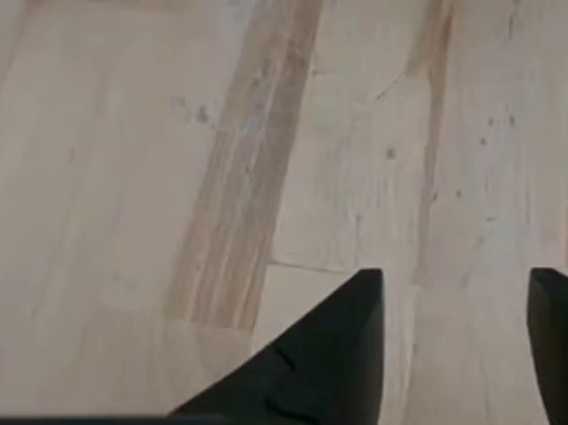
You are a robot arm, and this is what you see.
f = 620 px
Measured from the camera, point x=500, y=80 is 0.207 m away.
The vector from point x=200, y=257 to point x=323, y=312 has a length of 0.111 m.
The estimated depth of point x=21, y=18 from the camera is 0.220 m.
